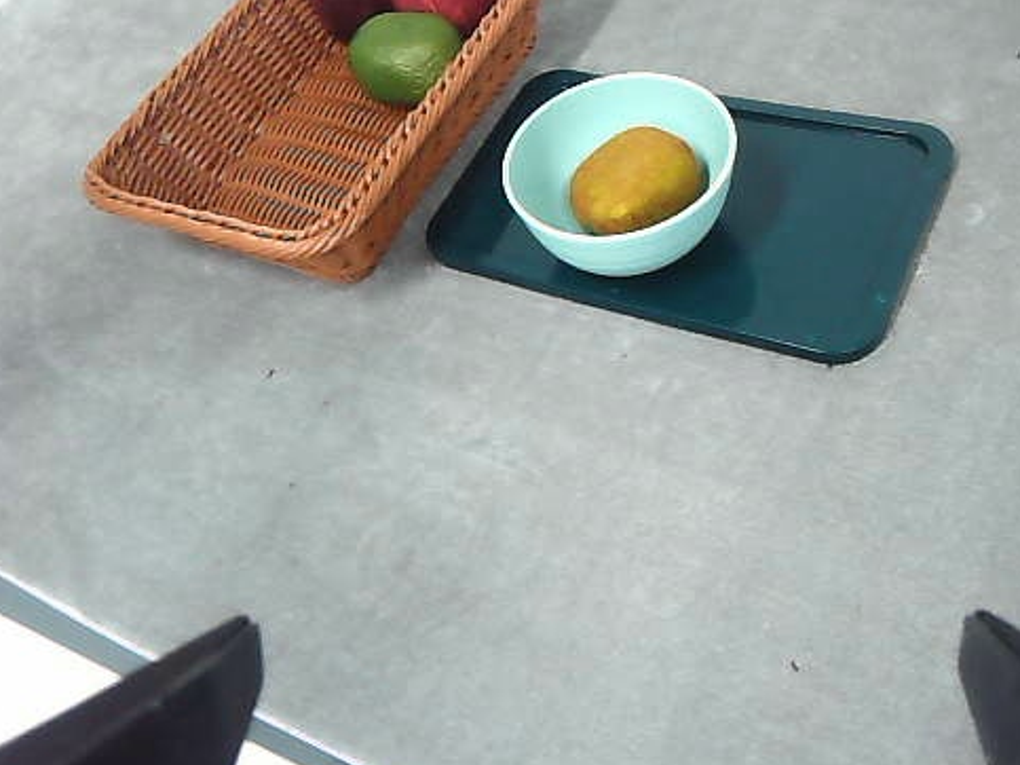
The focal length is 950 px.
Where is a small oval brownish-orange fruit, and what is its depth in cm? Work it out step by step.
Position in the image: (647, 174)
Edges: (572, 211), (693, 150)
Span in pixels = sqrt((693 - 572)**2 + (211 - 150)**2) = 136 px
Physical span ~ 7.0 cm
Depth = focal length * physical span / span in pixels = 950 * 7.0 / 136 = 48.9 cm
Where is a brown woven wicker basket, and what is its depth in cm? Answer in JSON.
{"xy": [258, 153], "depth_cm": 61.7}
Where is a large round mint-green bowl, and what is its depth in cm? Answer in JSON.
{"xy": [605, 106], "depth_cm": 51.7}
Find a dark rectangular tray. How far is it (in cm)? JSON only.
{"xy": [801, 269], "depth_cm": 49.2}
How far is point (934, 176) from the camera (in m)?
0.504
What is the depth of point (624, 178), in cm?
48.9
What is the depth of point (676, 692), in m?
0.391
